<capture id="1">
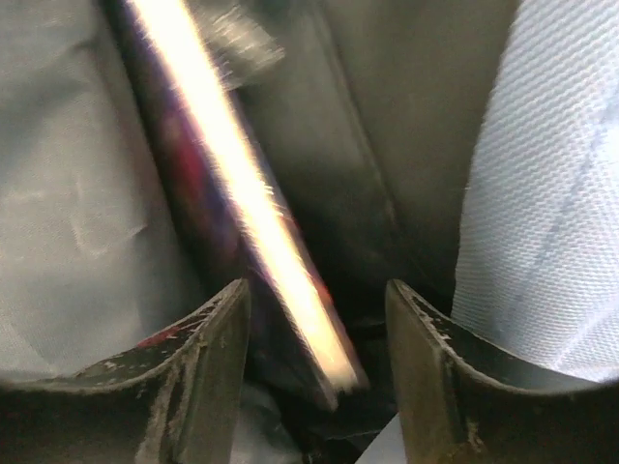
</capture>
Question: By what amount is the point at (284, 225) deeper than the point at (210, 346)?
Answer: 4 cm.

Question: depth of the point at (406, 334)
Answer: 12 cm.

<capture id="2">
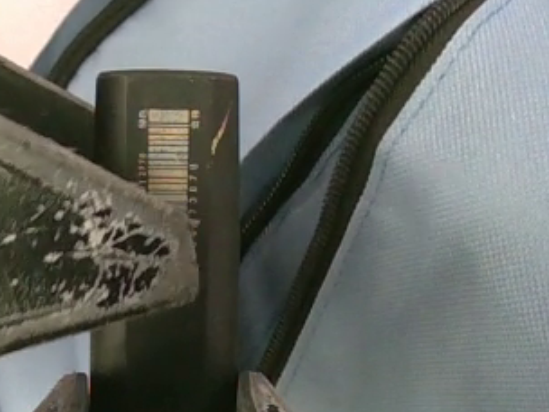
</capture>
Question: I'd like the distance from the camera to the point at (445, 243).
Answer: 17 cm.

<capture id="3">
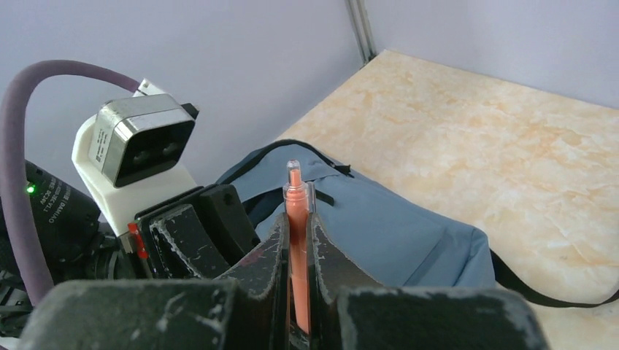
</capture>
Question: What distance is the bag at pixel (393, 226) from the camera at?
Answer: 32 cm.

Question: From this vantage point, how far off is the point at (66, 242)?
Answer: 19 cm.

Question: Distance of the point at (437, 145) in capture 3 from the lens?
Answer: 56 cm.

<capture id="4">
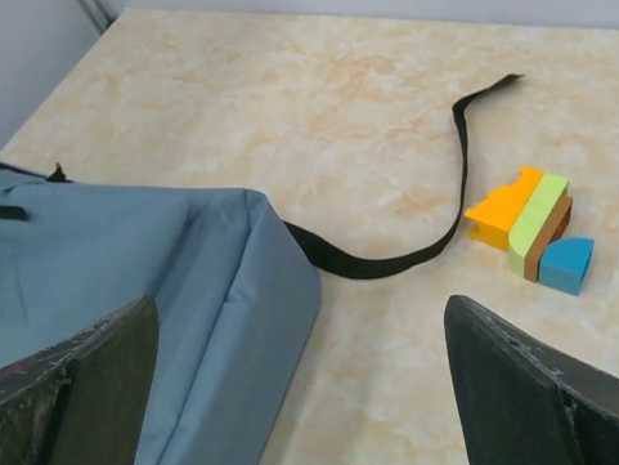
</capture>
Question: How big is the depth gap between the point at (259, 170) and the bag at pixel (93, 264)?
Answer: 23 cm.

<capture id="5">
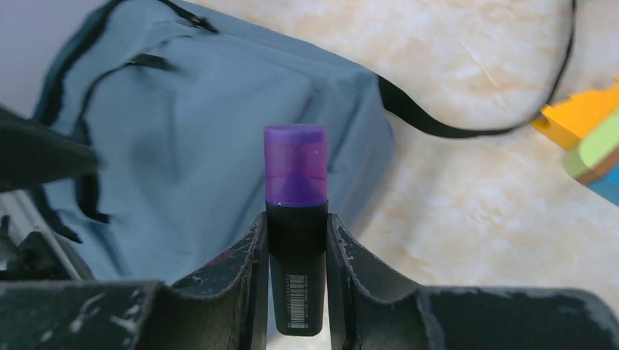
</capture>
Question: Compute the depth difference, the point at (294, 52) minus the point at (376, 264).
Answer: 20 cm.

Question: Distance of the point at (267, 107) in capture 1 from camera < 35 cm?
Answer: Yes.

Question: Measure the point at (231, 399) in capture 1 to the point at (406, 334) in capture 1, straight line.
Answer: 5 cm.

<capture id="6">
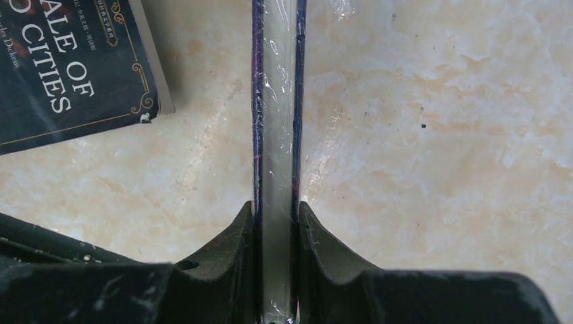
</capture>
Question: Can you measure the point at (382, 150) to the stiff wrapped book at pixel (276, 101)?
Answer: 20 cm.

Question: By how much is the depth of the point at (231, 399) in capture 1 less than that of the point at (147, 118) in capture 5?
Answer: 11 cm.

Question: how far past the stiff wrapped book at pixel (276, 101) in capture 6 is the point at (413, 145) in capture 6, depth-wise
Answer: 17 cm.

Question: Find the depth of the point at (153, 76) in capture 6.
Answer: 20 cm.

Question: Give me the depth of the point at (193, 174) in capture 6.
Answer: 27 cm.

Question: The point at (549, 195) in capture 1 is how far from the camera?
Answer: 9 cm.

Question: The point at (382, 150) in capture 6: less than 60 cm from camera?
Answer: Yes.

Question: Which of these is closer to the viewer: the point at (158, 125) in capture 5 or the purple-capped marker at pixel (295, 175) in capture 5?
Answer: The purple-capped marker at pixel (295, 175) in capture 5.

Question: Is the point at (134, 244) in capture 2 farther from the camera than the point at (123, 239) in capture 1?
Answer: No.

